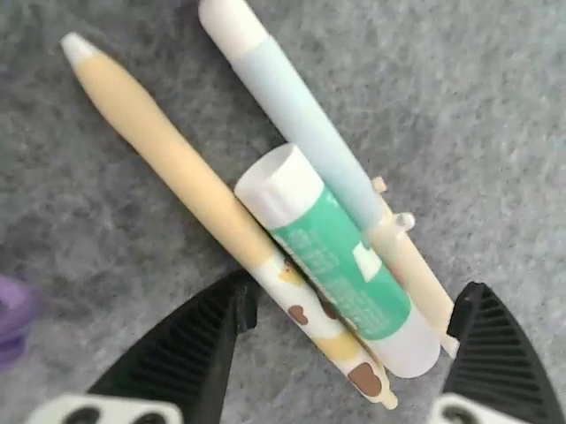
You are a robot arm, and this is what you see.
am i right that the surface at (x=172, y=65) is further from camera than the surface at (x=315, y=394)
No
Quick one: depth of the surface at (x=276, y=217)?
9.9 cm
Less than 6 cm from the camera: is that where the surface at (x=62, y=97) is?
No
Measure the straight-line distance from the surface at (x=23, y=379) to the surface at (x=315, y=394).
8.9 cm
